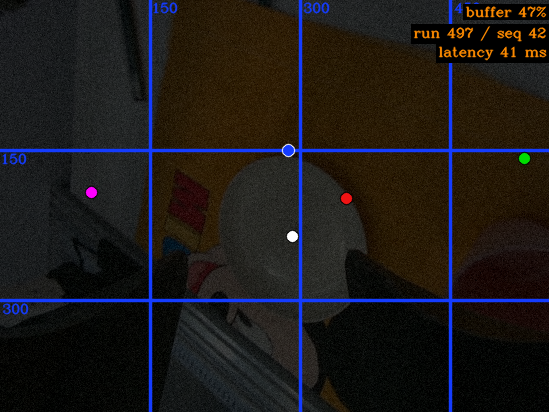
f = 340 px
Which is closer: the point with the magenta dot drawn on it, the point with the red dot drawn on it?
The point with the red dot drawn on it
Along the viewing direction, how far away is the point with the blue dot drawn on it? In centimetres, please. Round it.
Roughly 39 cm
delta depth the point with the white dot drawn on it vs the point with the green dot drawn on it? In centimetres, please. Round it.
Roughly 14 cm
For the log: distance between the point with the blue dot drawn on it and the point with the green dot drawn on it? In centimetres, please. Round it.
Roughly 22 cm
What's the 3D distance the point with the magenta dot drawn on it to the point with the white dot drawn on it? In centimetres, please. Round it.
Roughly 46 cm
